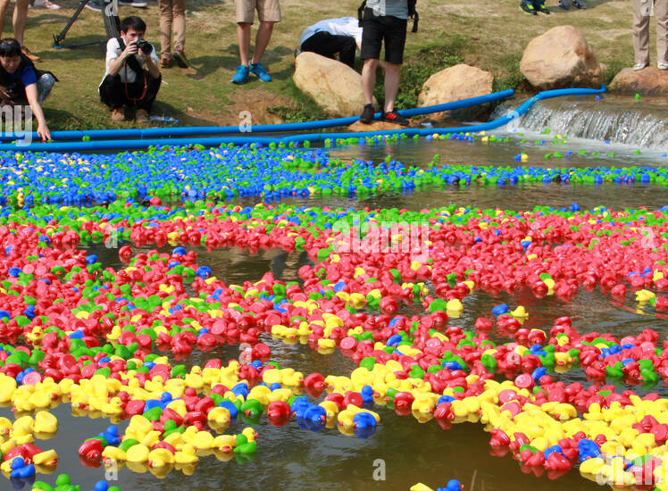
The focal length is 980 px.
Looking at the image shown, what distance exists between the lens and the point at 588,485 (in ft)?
14.0

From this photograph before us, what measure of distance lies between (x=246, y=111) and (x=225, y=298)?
7.32 m

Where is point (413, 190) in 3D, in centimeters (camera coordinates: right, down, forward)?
(83, -57, 1030)

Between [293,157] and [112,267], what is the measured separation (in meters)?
4.41

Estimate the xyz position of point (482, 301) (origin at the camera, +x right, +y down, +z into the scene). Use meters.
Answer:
(1.03, 0.39, 6.78)

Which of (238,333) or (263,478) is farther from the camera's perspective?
(238,333)

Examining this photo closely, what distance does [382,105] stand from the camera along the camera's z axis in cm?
1430

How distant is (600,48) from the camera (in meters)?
16.4

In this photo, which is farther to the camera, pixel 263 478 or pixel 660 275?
pixel 660 275

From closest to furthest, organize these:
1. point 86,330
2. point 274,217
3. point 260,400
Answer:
point 260,400 → point 86,330 → point 274,217

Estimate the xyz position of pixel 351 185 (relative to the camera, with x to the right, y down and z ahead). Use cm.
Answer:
(18, -63, 1029)

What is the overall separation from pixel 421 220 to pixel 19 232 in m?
3.36

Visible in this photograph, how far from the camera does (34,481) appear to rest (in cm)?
439

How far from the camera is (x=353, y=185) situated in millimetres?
10281

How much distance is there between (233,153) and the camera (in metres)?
11.8

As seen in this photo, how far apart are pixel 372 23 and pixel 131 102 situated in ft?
10.4

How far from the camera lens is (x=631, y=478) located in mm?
4233

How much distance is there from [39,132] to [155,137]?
1.50 meters

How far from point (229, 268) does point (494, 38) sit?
33.4 ft

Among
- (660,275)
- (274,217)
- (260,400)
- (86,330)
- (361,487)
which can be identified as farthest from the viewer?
(274,217)

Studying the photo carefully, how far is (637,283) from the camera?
693 cm

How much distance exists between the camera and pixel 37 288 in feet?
21.7

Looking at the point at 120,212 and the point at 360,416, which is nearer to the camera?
the point at 360,416
